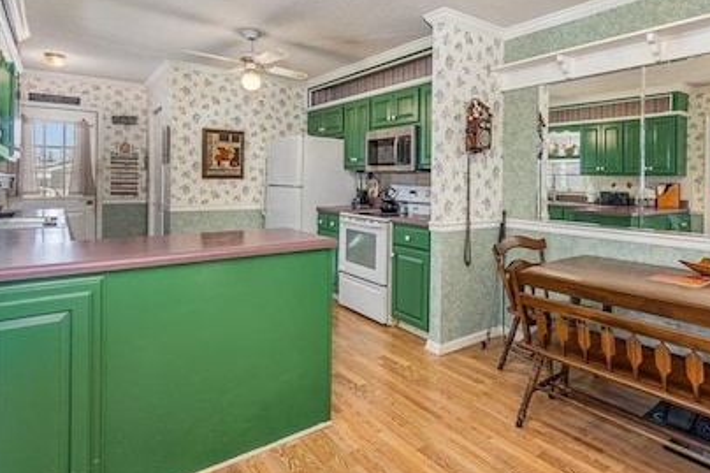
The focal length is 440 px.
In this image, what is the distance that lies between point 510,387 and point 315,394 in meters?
1.20

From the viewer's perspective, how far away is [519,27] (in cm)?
311

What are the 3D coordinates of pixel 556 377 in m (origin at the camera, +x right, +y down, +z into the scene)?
(1.13, 0.76, 2.40)

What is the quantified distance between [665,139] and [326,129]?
3660 millimetres

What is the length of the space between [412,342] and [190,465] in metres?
1.82

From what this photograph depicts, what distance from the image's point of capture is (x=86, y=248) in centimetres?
203

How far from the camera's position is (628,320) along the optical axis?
67.3 inches

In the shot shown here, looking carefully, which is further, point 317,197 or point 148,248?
point 317,197

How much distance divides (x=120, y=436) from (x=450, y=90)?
8.79 ft

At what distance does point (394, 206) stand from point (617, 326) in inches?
112

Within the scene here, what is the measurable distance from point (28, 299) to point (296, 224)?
3.09 m

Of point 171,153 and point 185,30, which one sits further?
point 171,153

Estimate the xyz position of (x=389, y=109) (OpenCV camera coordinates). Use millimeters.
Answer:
(358, -1237, 4124)

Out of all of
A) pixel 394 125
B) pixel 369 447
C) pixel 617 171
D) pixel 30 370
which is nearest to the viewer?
pixel 30 370

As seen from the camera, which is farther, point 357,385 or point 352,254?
point 352,254

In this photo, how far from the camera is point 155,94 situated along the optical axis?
5.64 meters

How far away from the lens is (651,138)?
247 cm

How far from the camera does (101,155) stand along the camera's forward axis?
596 centimetres

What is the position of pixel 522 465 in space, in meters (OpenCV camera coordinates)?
(0.77, 1.01, 2.03)

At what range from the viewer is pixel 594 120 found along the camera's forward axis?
109 inches

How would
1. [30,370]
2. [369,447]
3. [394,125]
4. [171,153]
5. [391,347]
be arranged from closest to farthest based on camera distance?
[30,370], [369,447], [391,347], [394,125], [171,153]

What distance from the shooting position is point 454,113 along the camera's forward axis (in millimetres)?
3134

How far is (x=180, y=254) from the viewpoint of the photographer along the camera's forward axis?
6.33 feet
